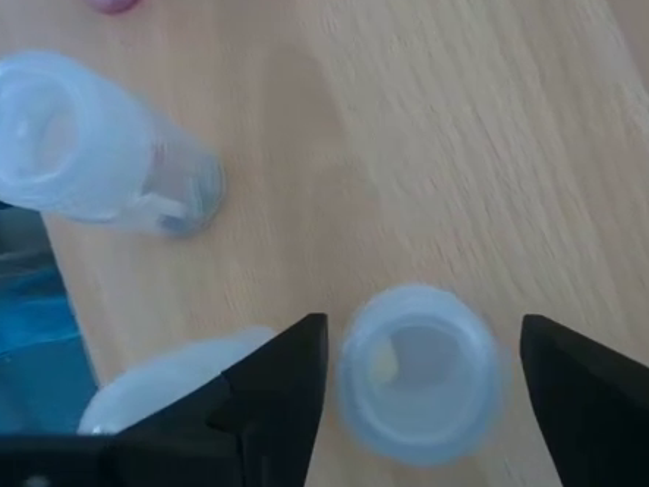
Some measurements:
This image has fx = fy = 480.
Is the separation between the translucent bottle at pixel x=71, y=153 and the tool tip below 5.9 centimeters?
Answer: no
